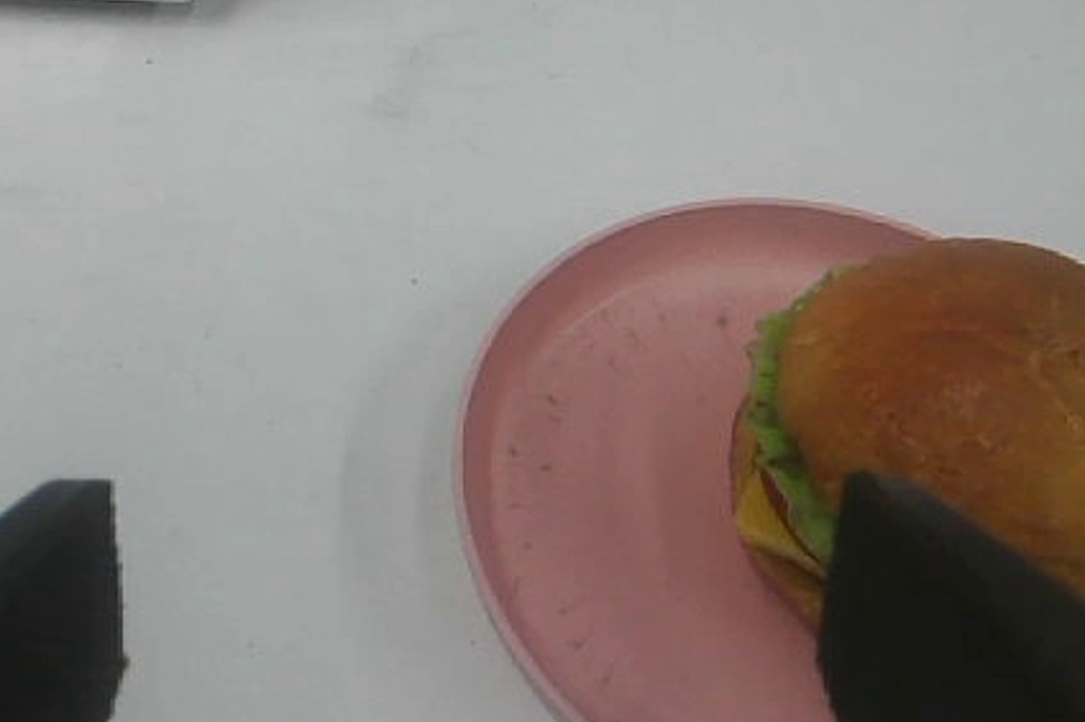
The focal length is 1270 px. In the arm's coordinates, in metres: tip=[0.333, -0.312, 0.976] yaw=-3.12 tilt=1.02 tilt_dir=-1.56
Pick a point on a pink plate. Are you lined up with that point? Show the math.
Pink plate: pixel (612, 505)
Where the gripper would land if lowered vertically: below the picture
Gap right in the picture ≈ 0.055 m
Gap up in the picture ≈ 0.122 m
Picture right, in the arm's axes = (cos(yaw), sin(yaw)) = (cos(-3.12), sin(-3.12)) = (-1.000, -0.022)
Picture up, in the arm's axes = (-sin(yaw), cos(yaw)) = (0.022, -1.000)
Move = gap right × picture right + gap up × picture up = 0.055 × (-1.000, -0.022) + 0.122 × (0.022, -1.000) = (-0.052, -0.123) m
New position = tip + move = (0.333, -0.312) + (-0.052, -0.123) = (0.281, -0.435) m
Distance to move = √((-0.052)² + (-0.123)²) = 0.134 m
Lined up (within 0.02 m)? 0.134 ≥ 0.02, so no
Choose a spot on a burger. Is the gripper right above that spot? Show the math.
Burger: pixel (983, 405)
Where the gripper would land if lowered vertically: below the picture
Gap right in the picture ≈ 0.126 m
Gap up in the picture ≈ 0.100 m
Picture right, in the arm's axes = (cos(yaw), sin(yaw)) = (cos(-3.12), sin(-3.12)) = (-1.000, -0.022)
Picture up, in the arm's axes = (-sin(yaw), cos(yaw)) = (0.022, -1.000)
Move = gap right × picture right + gap up × picture up = 0.126 × (-1.000, -0.022) + 0.100 × (0.022, -1.000) = (-0.124, -0.103) m
New position = tip + move = (0.333, -0.312) + (-0.124, -0.103) = (0.209, -0.415) m
Distance to move = √((-0.124)² + (-0.103)²) = 0.161 m
Lined up (within 0.02 m)? 0.161 ≥ 0.02, so no
